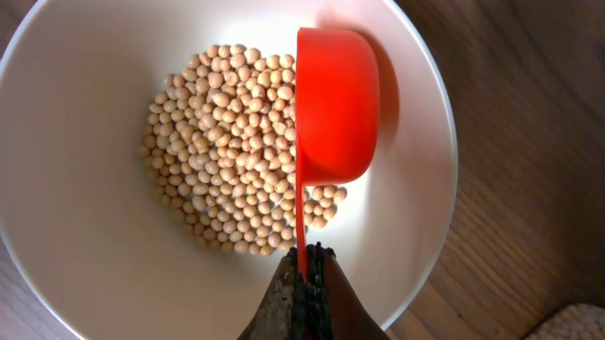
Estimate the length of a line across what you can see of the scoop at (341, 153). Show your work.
Physical span ≈ 2.7 cm
Edge pixels: (296, 153), (373, 153)
Apparent span = 373 − 296 = 77 px
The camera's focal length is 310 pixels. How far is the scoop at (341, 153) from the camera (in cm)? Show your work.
Distance from the camera = focal length × physical span / apparent span = 310 × 2.7 / 77 = 10.9 cm
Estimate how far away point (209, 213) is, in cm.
17.0
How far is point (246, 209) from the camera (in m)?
0.169
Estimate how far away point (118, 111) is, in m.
0.148
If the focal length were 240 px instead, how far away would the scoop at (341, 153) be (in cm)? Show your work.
Distance from the camera = focal length × physical span / apparent span = 240 × 2.7 / 77 = 8.4 cm
